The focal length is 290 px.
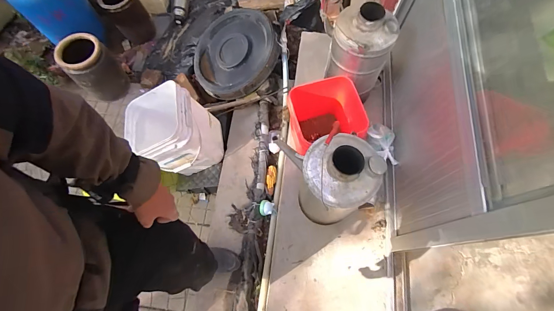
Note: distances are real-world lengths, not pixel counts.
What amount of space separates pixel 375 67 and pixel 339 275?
29.98 inches

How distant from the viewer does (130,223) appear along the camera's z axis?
603 millimetres

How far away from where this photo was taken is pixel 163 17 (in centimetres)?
188.8

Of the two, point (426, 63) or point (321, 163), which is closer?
point (321, 163)

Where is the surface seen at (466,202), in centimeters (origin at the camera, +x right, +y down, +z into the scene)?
(43.0, 10.6, 64.7)

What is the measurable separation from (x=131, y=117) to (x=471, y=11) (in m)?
1.32

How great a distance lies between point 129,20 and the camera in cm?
167.2

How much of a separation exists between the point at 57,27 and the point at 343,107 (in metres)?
1.54

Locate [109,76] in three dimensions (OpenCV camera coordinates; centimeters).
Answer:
(-100.3, -47.3, 170.8)

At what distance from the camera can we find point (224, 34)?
1.57m

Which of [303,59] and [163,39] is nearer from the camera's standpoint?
[303,59]

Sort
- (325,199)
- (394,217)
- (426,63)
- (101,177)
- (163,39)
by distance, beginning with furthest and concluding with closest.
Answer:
(163,39) > (394,217) > (426,63) > (325,199) > (101,177)

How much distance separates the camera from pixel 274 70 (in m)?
1.66

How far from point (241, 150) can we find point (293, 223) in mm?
462

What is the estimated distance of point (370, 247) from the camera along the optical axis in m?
1.07

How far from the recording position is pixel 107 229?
553 mm

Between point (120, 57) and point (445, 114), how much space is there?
6.012ft

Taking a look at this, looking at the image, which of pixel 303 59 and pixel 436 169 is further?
pixel 303 59

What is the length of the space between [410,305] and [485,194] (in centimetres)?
58.8

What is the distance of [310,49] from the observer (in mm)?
1490

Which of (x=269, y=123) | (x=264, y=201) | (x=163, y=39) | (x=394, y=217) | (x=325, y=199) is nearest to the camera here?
(x=325, y=199)

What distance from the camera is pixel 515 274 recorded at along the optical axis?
3.333 feet

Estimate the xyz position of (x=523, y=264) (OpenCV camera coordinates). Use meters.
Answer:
(0.888, 0.392, 1.028)
